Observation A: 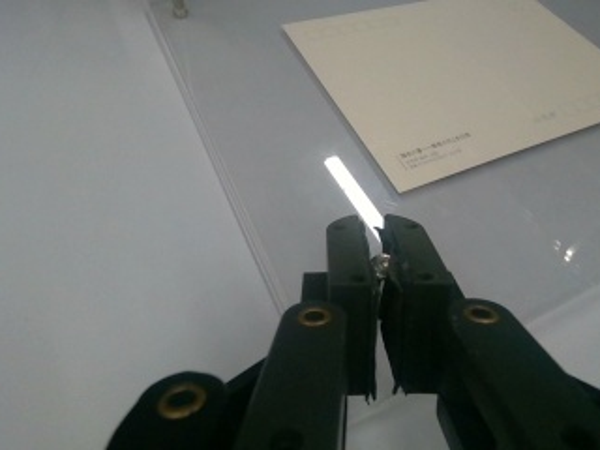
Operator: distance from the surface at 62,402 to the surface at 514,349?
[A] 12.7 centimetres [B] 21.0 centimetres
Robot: A
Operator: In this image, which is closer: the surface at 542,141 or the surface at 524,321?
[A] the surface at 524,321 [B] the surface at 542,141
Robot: A
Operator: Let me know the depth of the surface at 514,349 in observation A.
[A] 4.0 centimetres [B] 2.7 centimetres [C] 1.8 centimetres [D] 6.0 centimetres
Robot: D
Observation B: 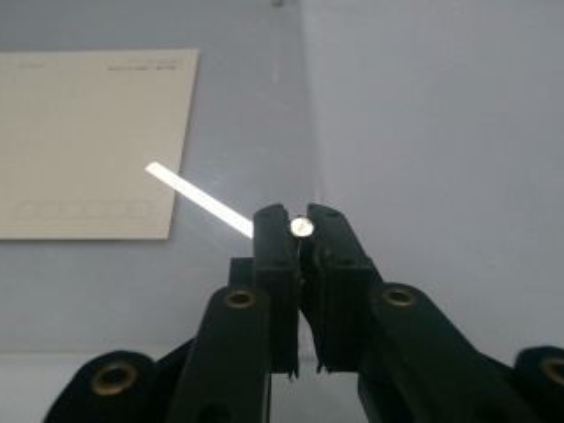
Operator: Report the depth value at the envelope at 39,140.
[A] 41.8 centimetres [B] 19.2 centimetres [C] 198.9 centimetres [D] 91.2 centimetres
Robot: B
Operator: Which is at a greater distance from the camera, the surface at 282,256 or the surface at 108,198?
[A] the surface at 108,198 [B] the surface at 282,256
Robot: A
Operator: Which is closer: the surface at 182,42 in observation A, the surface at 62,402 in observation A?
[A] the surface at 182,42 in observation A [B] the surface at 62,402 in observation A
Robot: B
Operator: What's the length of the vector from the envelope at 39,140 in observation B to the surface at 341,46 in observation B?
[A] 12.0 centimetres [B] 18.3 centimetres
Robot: B
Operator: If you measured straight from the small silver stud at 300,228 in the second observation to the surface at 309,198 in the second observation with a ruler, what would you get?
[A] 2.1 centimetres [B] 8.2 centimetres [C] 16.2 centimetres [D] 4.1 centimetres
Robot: B
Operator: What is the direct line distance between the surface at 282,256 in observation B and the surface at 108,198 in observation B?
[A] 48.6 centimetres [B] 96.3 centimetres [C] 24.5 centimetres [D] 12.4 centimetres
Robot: D
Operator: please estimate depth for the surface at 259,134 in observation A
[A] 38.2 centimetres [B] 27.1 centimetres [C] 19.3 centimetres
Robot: C
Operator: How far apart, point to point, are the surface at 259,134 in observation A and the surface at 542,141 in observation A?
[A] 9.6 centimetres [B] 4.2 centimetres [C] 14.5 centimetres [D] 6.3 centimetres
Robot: C
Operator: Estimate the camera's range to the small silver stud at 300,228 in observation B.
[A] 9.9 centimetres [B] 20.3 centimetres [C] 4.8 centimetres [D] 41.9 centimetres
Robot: A
